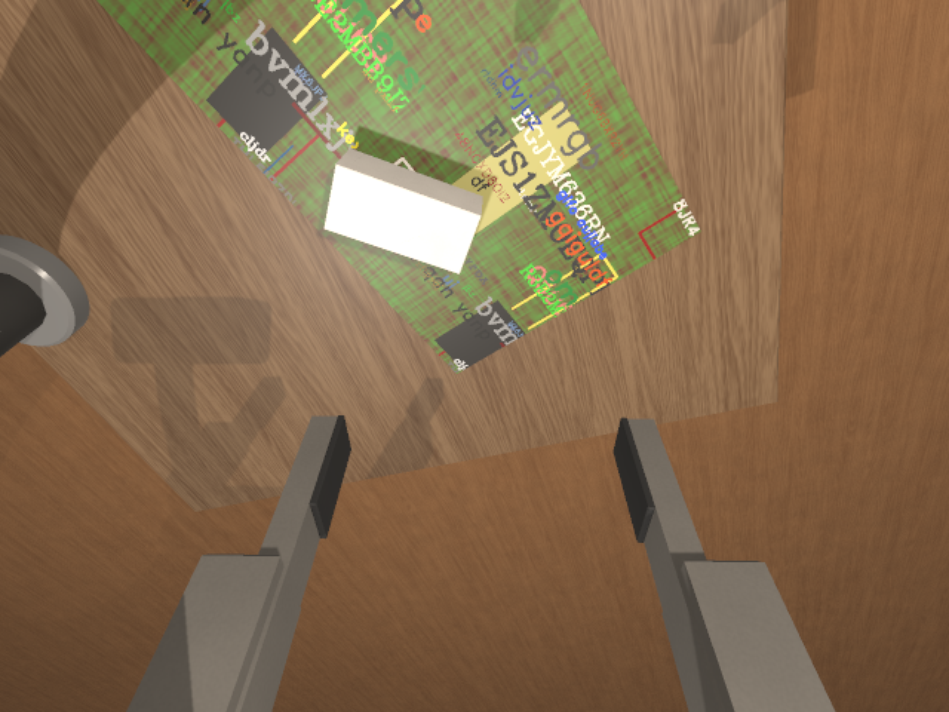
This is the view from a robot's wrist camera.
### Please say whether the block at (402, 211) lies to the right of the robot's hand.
No

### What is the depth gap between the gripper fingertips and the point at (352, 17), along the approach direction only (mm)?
233 millimeters

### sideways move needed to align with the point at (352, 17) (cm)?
7.6 centimeters left

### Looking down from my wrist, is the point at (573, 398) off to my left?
No

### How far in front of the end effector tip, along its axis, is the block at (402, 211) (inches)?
7.7 inches

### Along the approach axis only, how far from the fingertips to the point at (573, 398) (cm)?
22.7 centimeters

